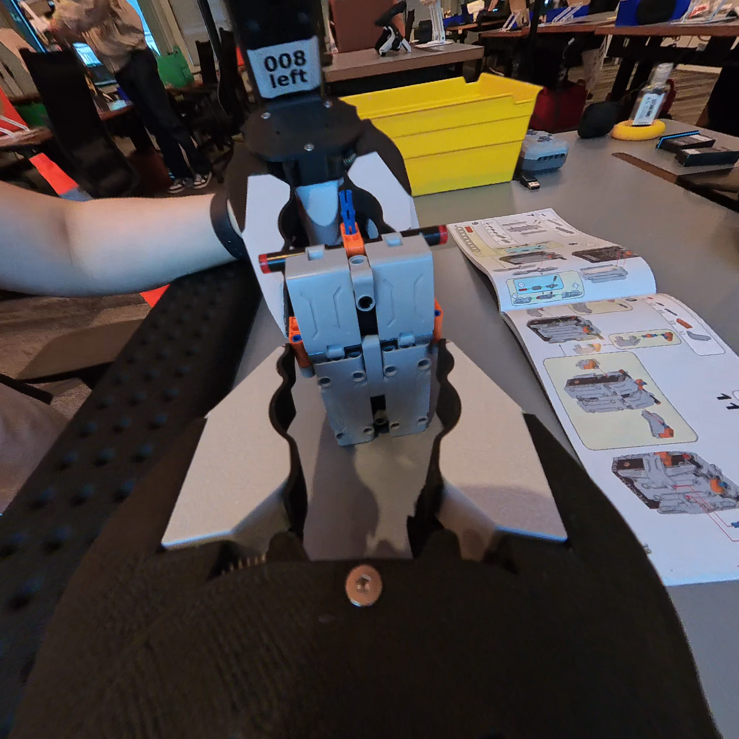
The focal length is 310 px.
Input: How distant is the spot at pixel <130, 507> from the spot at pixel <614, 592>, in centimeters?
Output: Approximately 9.4 centimeters.
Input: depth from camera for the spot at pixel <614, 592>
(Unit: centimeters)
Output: About 5.3 centimeters.
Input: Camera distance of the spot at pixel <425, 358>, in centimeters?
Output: The spot at pixel <425, 358> sits about 14.4 centimeters away.
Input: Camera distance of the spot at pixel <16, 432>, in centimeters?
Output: I'd say 24.9 centimeters.
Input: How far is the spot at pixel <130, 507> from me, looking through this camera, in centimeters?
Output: 6.6 centimeters.
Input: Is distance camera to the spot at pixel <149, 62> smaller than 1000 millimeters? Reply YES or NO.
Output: NO
